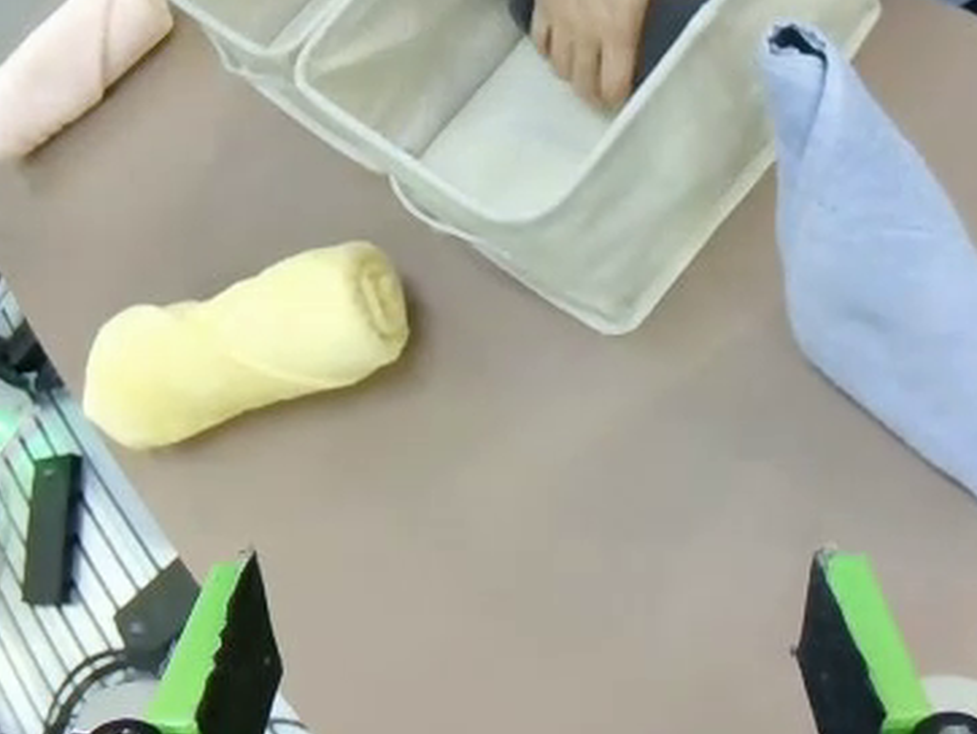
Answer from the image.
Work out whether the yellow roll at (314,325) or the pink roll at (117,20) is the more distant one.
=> the pink roll
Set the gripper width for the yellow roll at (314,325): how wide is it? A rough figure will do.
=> ~8 centimetres
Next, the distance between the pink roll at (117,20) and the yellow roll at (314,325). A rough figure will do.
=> ~44 centimetres
